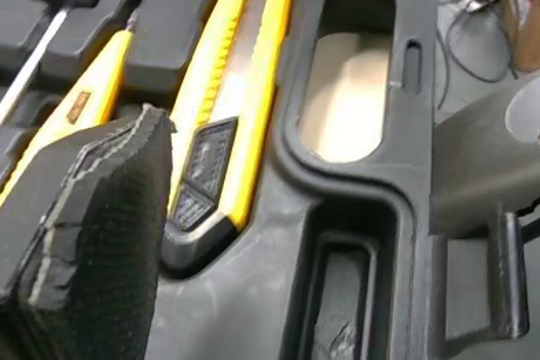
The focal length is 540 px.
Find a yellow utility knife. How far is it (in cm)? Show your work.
Pixel: (228, 88)
Edge pixels: (176, 101), (267, 120)
Apparent size = sqrt((267 - 176)^2 + (120 - 101)^2) = 93 px
True size: about 3.2 cm
Depth = focal length * true size / apparent size = 540 * 3.2 / 93 = 18.6 cm
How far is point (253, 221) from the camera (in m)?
0.153
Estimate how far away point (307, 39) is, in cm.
18.7
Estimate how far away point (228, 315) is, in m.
0.138
